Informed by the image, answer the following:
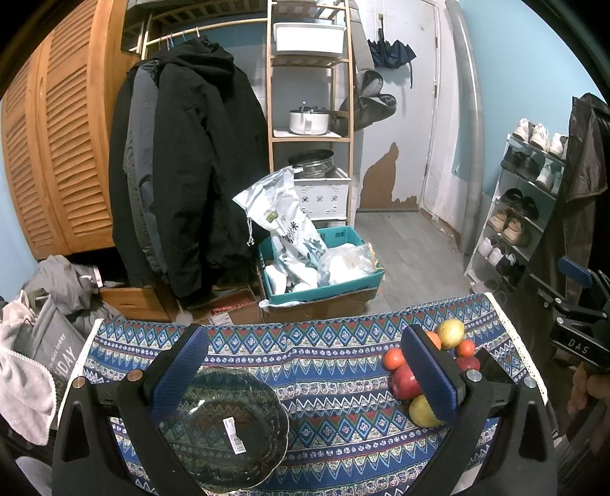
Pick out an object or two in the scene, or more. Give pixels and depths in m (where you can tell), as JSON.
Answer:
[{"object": "black coat", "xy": [198, 168], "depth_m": 0.528}, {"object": "wooden shelf", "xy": [311, 139], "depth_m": 0.745}, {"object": "dark glass plate", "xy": [228, 427]}]

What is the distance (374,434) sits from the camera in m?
0.313

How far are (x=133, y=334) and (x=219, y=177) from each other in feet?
1.562

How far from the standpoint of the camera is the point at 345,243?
34.65 inches

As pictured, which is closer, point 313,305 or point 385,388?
point 385,388

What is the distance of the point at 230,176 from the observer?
1.973ft

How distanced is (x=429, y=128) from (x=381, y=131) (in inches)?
17.75

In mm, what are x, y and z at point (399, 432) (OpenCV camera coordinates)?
(176, 320, 310)

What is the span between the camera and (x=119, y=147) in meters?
0.451

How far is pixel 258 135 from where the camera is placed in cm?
75.0

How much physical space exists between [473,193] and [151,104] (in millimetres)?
1723

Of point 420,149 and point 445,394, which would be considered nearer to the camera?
point 445,394

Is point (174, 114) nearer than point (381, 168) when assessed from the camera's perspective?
Yes

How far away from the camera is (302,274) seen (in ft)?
2.269

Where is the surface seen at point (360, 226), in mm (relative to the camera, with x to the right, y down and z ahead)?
(417, -226, 1652)

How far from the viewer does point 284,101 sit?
2.896 ft

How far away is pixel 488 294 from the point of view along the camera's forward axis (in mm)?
539

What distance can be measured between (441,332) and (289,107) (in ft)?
3.390
